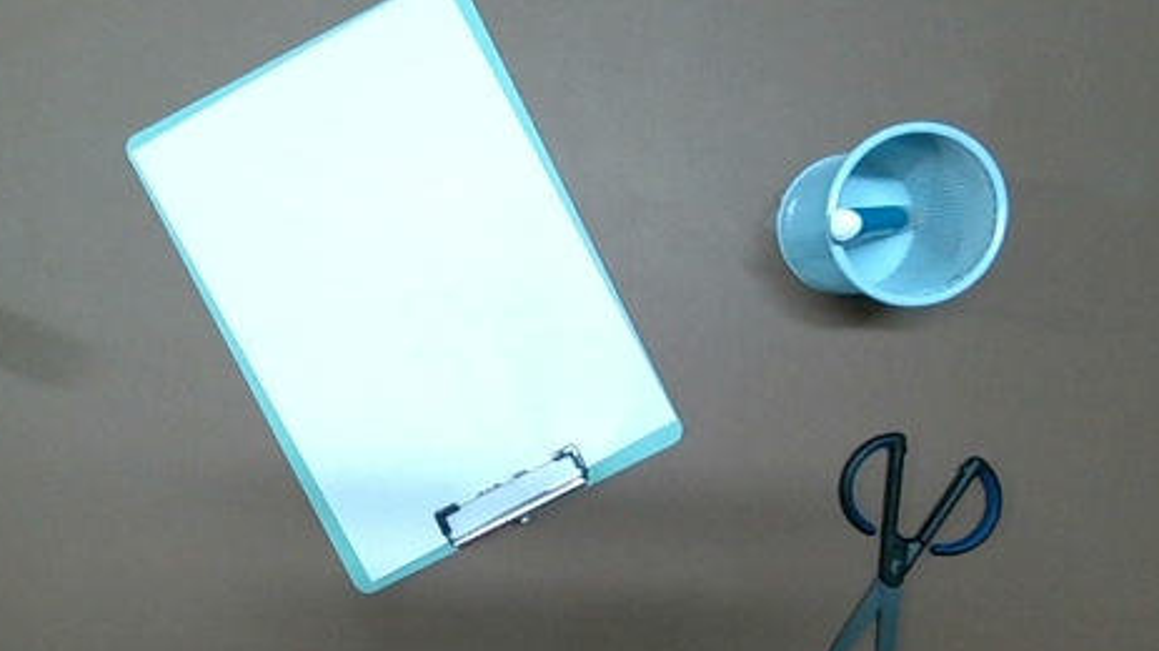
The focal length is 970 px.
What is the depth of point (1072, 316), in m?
0.573
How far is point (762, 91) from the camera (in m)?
0.565
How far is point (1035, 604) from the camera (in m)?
0.589
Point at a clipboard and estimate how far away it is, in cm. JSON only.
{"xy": [364, 204], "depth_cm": 57.4}
